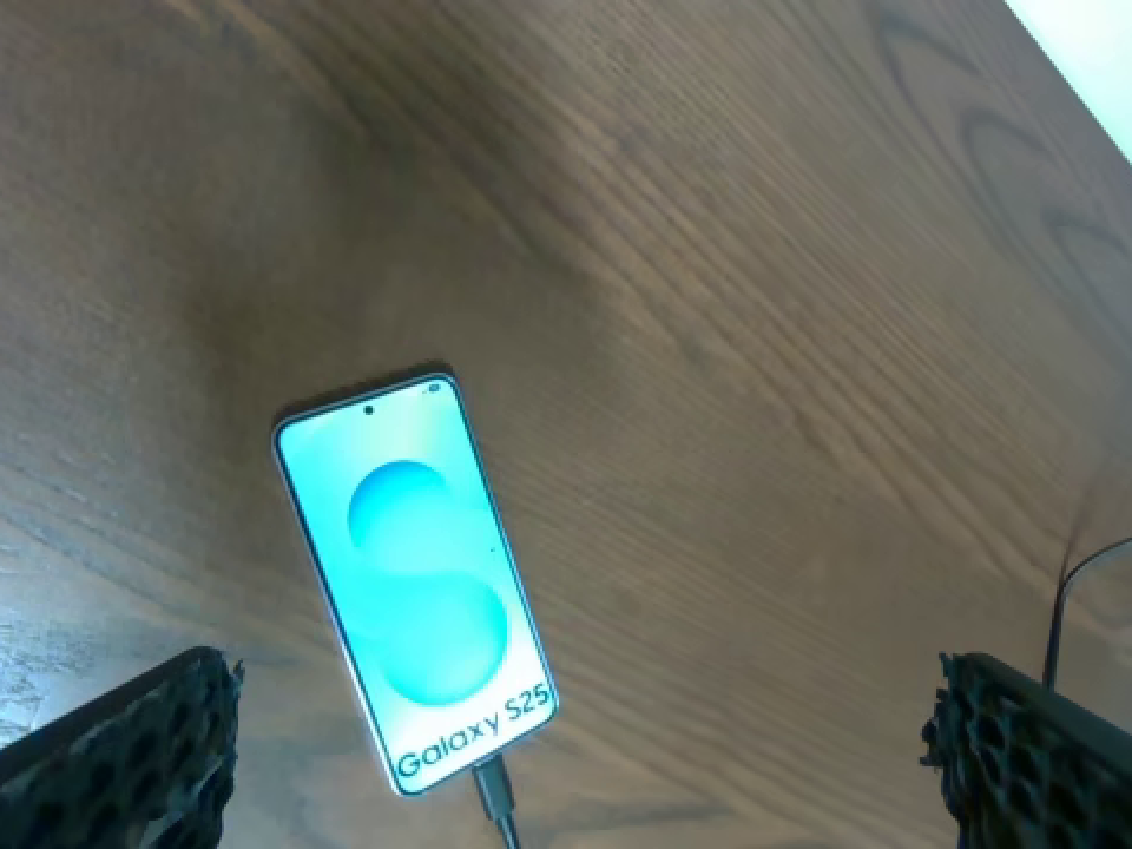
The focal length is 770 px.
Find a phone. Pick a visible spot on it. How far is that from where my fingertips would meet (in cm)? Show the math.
Where the fingertips would meet: pixel (576, 697), depth ≈ 9.5 cm
Phone: pixel (376, 451), depth ≈ 27.7 cm
Forward = object depth - fingertip depth = 27.7 - 9.5 = 18.2 cm
Right of the fingertips ≈ -7.4 cm
Down from the fingertips ≈ -2.4 cm
Distance = √(forward² + right² + down²) = √(18.2² + (-7.4)² + (-2.4)²) = 19.8 cm
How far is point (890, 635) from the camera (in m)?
0.422
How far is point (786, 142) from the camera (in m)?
0.398
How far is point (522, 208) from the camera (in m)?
0.319
